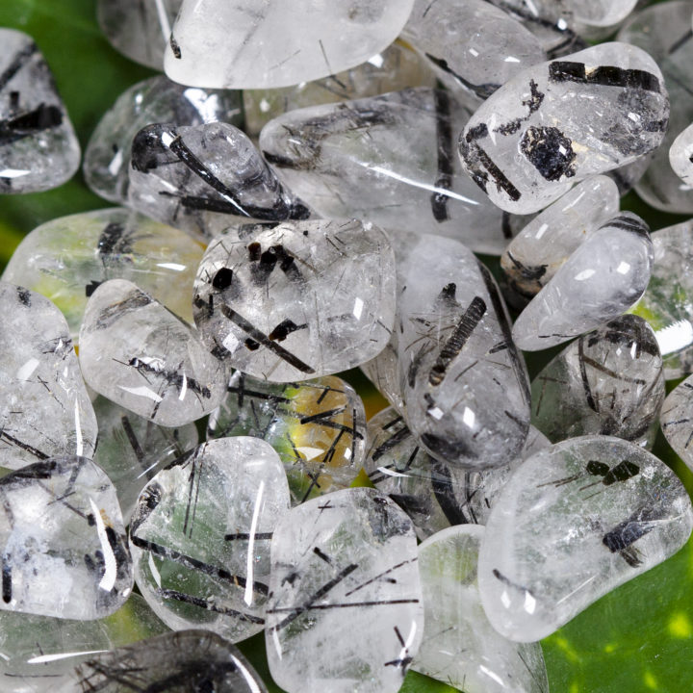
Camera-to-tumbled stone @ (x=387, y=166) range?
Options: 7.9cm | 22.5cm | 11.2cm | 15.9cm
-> 15.9cm
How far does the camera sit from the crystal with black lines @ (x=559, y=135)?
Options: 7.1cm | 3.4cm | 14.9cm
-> 14.9cm
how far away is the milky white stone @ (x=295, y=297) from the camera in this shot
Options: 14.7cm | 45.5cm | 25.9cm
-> 14.7cm
